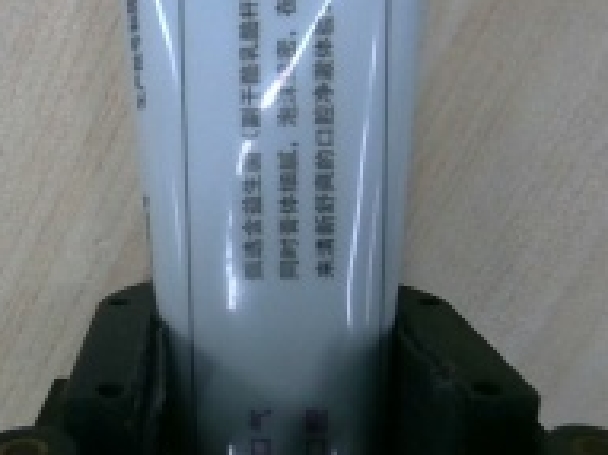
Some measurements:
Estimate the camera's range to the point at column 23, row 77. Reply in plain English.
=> From the lens, the point at column 23, row 77 is about 3.9 inches away.
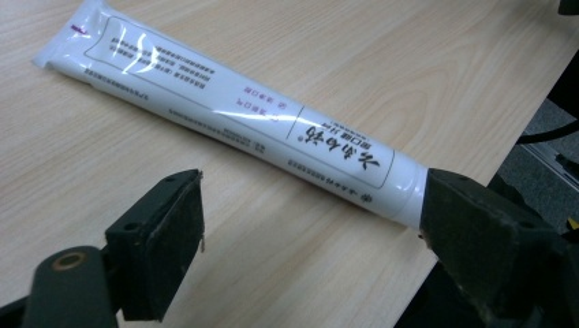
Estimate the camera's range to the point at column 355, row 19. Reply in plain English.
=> From the lens, the point at column 355, row 19 is about 8.0 inches away.
